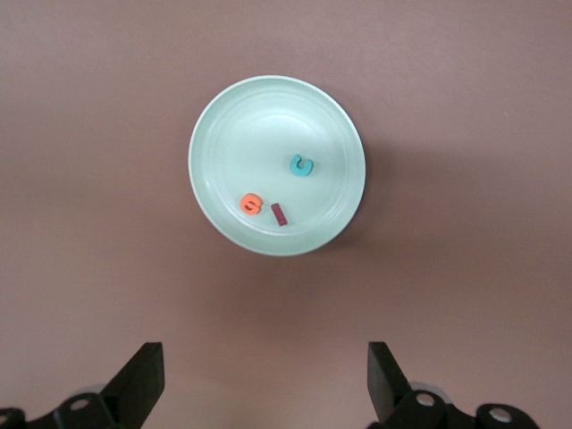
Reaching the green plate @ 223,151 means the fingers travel 6.4 cm left, 11.8 cm up and 24.1 cm forward.
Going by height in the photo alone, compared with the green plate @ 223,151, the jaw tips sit lower.
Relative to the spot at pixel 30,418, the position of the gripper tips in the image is higher.
